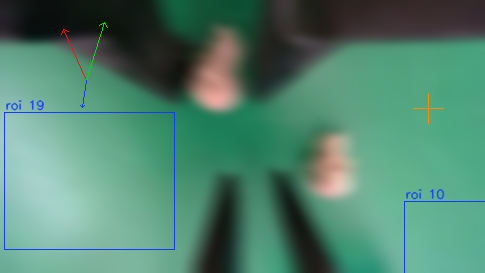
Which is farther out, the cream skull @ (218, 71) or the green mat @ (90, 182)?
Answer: the green mat
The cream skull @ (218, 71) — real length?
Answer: approx. 0.032 metres
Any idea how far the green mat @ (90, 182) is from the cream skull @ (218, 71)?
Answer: approx. 0.091 metres
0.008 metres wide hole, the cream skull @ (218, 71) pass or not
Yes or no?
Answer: no
